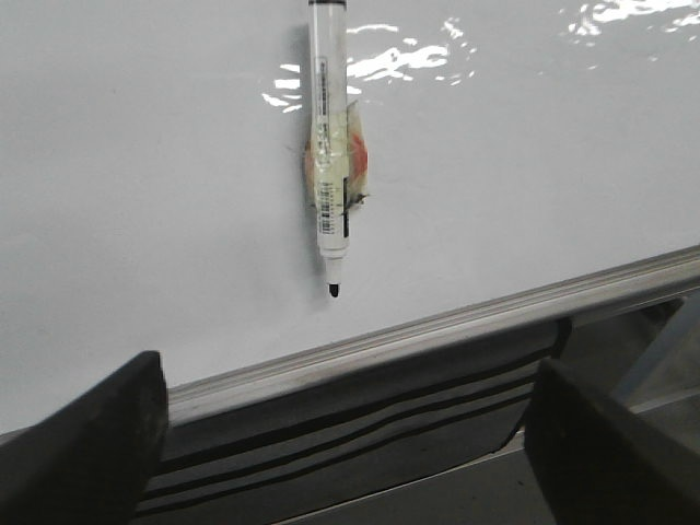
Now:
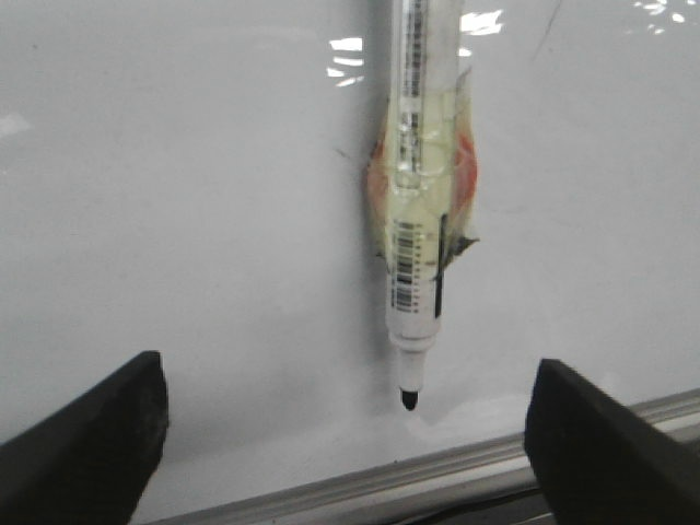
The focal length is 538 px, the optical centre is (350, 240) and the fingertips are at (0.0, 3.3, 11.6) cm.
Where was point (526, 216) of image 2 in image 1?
[400, 183]
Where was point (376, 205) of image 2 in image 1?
[309, 175]
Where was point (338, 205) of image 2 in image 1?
[288, 179]
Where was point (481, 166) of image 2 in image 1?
[370, 154]
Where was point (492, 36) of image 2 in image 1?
[373, 81]
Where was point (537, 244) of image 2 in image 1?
[409, 200]
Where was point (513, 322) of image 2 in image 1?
[399, 249]
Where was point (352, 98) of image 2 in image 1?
[295, 117]
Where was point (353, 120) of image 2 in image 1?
[296, 129]
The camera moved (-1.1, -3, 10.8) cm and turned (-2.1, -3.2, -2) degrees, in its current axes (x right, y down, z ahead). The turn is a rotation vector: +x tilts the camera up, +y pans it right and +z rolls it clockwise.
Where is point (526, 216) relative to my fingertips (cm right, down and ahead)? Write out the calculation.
Match in image 1: (400, 183)
Lens distortion: small
With the camera's turn undone = (400, 183) rotated by (2.1, 3.2, 2) degrees = (433, 165)
Parallax in x = 433 - 526 = -93 px
Pixels from centre = 433 - 350 = 83 px
Depth = (focal length * move right - pixels from centre * move ahead) / parallax = (538 * (-1.1) - 83 * 10.8) / (-93) = (-591.8 - 896.4) / (-93) = -1488.2 / (-93) = 16.0 cm
Right of the camera = (x - centre x) * depth / focal length = (526 - 350) * 16.0 / 538 = 5.2 cm
Down from the camera = (y - centre y) * depth / focal length = (216 - 240) * 16.0 / 538 = -0.7 cm
Offset = (right, down, depth) - fingertips = (5.2, -0.7, 16.0) - (0.0, 3.3, 11.6) = (5.2, -4.0, 4.4) cm
Is that point where the fingertips would close? no
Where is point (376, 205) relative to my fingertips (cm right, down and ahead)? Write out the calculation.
Match in image 1: (309, 175)
Lens distortion: small
With the camera's turn undone = (309, 175) rotated by (2.1, 3.2, 2) degrees = (342, 154)
Parallax in y = 154 - 205 = -51 px
Pixels from centre = 154 - 240 = -86 px
Depth = (focal length * move down - pixels from centre * move ahead) / parallax = (538 * (-3) - (-86) * 10.8) / (-51) = (-1614 - (-928.8)) / (-51) = -685.2 / (-51) = 13.4 cm
Right of the camera = (x - centre x) * depth / focal length = (376 - 350) * 13.4 / 538 = 0.6 cm
Down from the camera = (y - centre y) * depth / focal length = (205 - 240) * 13.4 / 538 = -0.9 cm
Offset = (right, down, depth) - fingertips = (0.6, -0.9, 13.4) - (0.0, 3.3, 11.6) = (0.6, -4.2, 1.8) cm
Is that point where the fingertips would close? no
